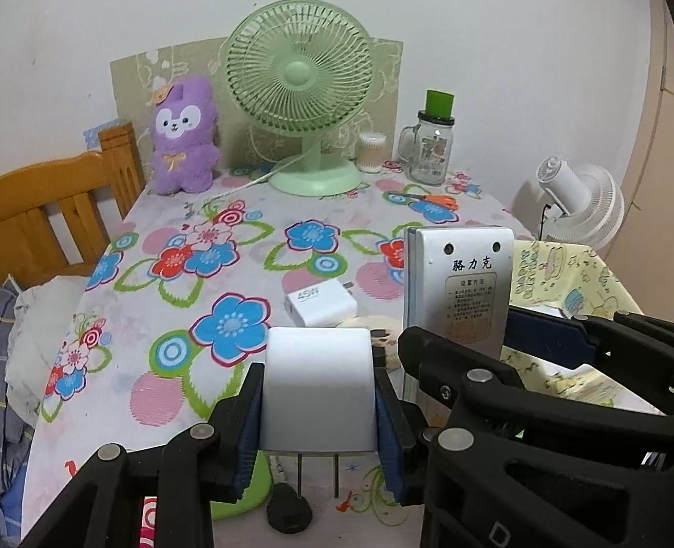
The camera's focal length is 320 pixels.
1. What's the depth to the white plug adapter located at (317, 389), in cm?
about 9.9 cm
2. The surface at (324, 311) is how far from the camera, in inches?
about 11.4 in
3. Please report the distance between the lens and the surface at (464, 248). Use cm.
about 11.0 cm
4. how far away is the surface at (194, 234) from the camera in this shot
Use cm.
about 42.3 cm
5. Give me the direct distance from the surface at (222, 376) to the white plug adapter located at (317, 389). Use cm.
about 19.0 cm
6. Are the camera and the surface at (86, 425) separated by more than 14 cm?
yes
